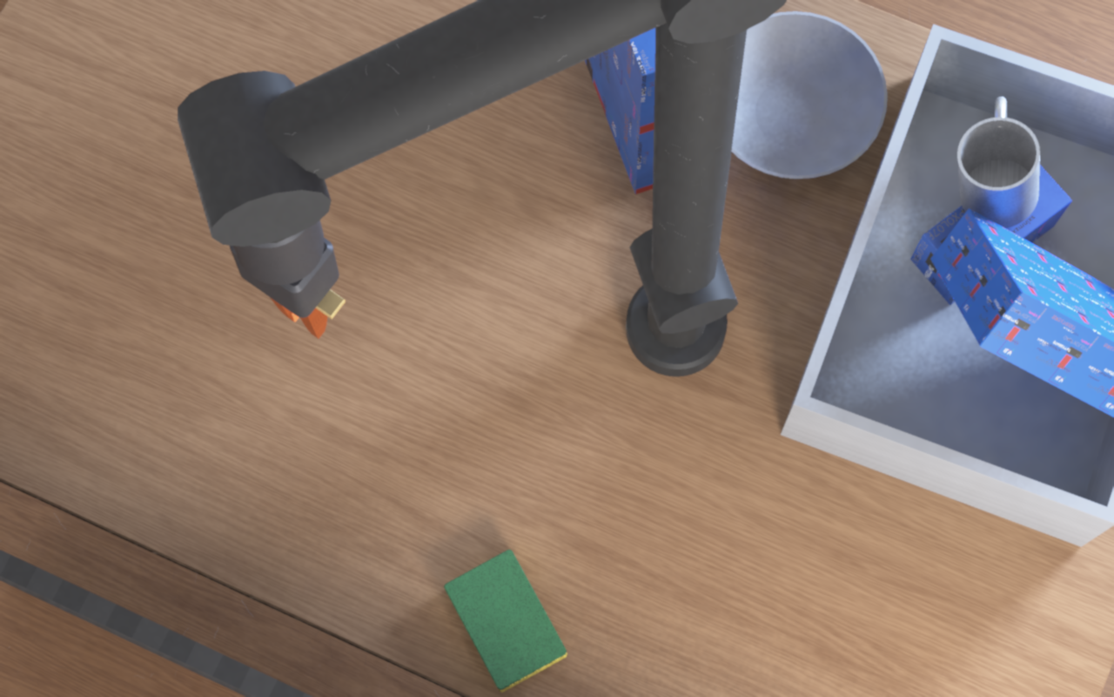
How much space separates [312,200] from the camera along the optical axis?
1.09 metres

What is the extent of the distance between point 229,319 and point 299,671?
904 millimetres

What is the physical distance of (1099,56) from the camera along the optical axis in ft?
9.17

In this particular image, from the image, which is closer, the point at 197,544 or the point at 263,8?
the point at 197,544

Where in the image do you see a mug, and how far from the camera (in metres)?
(999, 165), 1.736 metres

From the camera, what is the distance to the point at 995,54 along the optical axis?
5.677ft

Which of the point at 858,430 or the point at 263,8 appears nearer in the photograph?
the point at 858,430

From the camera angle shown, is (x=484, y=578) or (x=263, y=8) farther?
(x=263, y=8)

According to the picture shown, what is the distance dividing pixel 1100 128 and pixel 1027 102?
75 millimetres

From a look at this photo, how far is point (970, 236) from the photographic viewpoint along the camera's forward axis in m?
1.66

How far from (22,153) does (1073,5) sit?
1.69 meters

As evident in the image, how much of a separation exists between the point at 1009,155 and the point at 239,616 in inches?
53.24

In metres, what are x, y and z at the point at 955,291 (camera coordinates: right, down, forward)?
(0.358, -0.051, 1.642)

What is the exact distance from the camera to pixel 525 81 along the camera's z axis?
41.62 inches

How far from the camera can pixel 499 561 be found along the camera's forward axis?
1700 millimetres

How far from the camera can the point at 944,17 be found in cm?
281.8

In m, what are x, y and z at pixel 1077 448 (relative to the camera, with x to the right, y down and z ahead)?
(0.497, 0.095, 1.744)

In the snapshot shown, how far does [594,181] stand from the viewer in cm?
183.1
